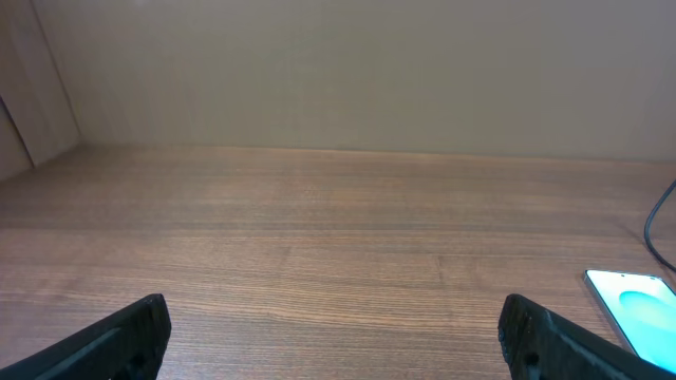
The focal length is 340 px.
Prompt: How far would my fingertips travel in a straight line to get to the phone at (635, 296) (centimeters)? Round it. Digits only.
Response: 36

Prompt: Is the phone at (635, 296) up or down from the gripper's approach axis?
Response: down

